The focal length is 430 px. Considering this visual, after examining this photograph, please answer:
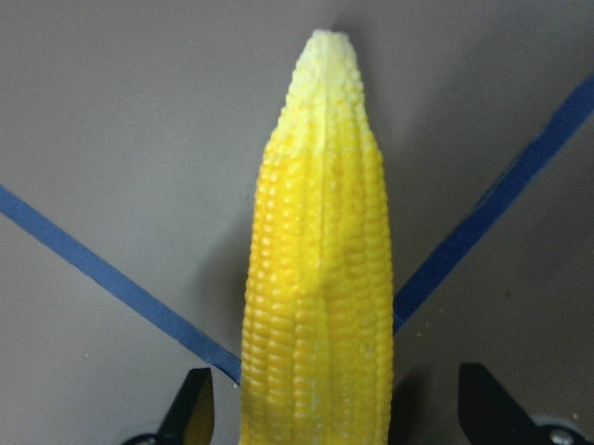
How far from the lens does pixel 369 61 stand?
0.152m

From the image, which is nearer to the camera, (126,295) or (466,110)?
(466,110)

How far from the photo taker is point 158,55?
15.7cm

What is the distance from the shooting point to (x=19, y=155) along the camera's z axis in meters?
0.169

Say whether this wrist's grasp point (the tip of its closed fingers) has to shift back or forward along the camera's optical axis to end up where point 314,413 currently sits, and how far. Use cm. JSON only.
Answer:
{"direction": "back", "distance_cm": 3.3}

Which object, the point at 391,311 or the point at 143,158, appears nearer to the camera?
the point at 391,311

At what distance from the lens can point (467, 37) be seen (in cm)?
14.8

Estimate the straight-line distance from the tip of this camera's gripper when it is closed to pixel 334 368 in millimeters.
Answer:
38

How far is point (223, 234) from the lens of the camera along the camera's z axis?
6.63 inches

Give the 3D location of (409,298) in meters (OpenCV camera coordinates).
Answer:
(0.043, 0.029, 0.168)

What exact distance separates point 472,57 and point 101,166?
5.60 inches

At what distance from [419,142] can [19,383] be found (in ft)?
0.650

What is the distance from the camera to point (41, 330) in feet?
0.601

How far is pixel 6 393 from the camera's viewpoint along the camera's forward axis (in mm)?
191

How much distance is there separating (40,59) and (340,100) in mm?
117

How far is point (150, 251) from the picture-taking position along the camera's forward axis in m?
0.172

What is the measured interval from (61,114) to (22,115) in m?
0.016

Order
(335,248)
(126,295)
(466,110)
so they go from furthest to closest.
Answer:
(126,295)
(466,110)
(335,248)

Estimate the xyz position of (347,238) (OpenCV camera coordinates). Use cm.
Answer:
(1.4, 0.4, 12.4)

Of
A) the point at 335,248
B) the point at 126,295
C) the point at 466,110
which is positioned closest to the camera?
the point at 335,248

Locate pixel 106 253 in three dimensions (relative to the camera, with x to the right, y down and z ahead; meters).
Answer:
(-0.078, 0.012, 0.174)

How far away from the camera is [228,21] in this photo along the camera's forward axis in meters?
0.153

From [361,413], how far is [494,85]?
11.9 centimetres

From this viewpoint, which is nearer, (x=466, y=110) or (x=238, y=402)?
(x=466, y=110)

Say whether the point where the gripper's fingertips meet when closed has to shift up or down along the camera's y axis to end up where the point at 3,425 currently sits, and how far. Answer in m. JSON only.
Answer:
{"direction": "down", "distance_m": 0.034}

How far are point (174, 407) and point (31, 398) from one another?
0.369 feet

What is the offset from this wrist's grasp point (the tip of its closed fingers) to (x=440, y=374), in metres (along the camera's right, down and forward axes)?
(0.044, 0.003, 0.013)
